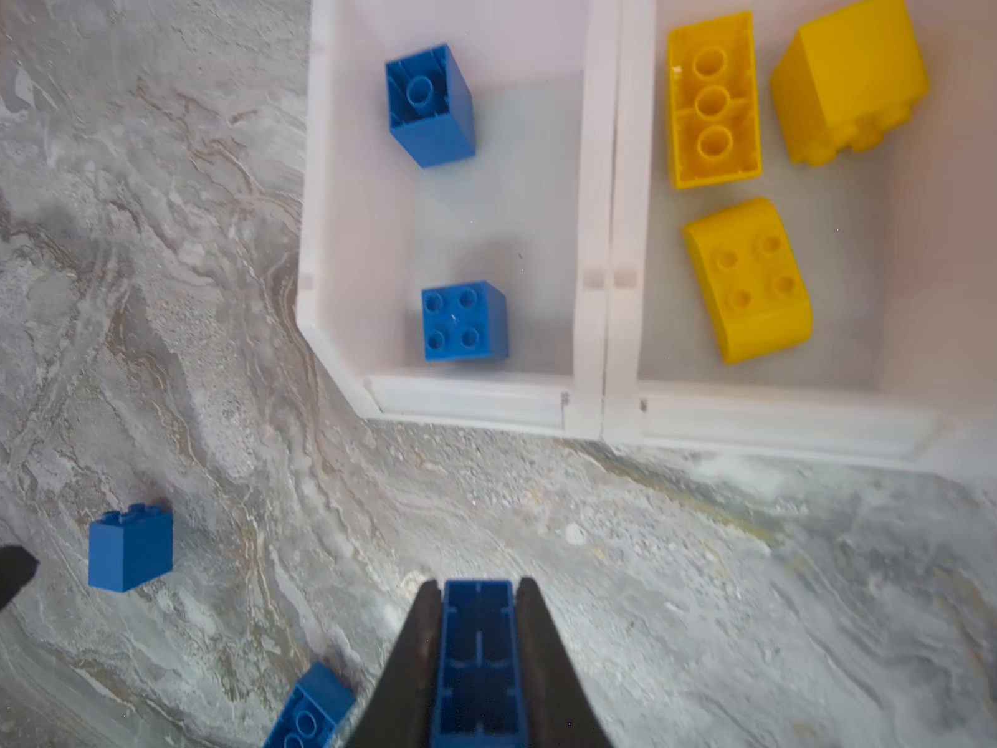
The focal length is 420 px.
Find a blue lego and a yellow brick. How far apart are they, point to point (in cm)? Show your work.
Blue lego: at (128, 538), depth: about 26.6 cm
Yellow brick: at (738, 245), depth: about 17.6 cm
Gap in the image plane: about 36.4 cm
Depth gap = 26.6 - 17.6 = 9.0 cm
Distance = sqrt(gap in the image plane^2 + depth gap^2) = sqrt(36.4^2 + 9.0^2) = 37.5 cm
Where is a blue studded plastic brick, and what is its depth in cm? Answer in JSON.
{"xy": [431, 107], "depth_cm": 19.9}
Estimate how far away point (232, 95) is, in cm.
28.3
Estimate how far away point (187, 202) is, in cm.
29.3
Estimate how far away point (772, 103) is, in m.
0.192
